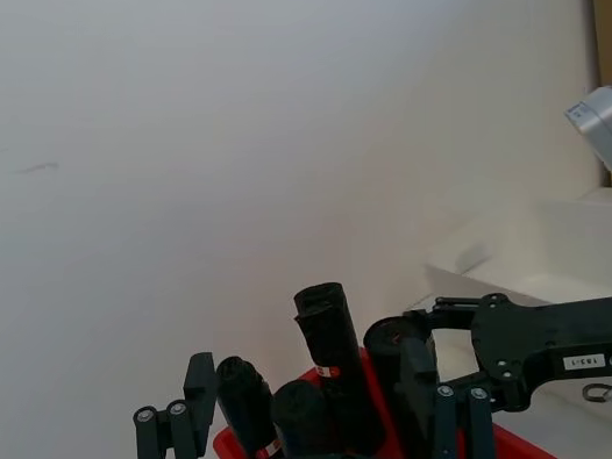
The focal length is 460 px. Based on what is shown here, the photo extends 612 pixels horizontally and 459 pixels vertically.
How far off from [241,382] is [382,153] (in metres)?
0.36

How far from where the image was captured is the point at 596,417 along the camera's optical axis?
1.366 ft

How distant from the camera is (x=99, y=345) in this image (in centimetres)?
46.1

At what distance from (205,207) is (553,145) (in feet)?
1.90

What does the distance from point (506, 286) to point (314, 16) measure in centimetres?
41.6

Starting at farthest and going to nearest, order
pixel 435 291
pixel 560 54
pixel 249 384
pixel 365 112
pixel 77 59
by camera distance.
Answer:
1. pixel 560 54
2. pixel 365 112
3. pixel 435 291
4. pixel 77 59
5. pixel 249 384

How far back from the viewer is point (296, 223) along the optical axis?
21.62 inches

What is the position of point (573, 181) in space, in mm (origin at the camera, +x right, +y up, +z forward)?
(451, 81, 783)

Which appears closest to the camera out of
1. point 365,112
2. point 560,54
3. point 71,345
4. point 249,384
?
point 249,384

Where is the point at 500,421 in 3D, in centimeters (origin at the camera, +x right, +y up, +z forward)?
(18.4, -18.1, 44.4)

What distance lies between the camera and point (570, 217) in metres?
0.56

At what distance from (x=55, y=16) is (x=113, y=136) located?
0.386 ft

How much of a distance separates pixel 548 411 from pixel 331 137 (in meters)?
0.36

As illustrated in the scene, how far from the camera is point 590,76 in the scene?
2.498ft

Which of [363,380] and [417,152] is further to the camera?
[417,152]

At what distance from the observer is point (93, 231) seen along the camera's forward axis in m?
0.44

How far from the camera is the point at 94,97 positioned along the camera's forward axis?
427 mm

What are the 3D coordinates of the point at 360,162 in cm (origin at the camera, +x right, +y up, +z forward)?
(6.8, 8.6, 58.0)

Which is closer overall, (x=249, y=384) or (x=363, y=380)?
(x=249, y=384)

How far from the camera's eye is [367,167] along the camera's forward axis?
0.59 m

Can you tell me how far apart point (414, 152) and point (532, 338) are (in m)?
0.38

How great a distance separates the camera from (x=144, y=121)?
1.482 feet

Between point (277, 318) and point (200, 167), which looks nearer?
point (200, 167)
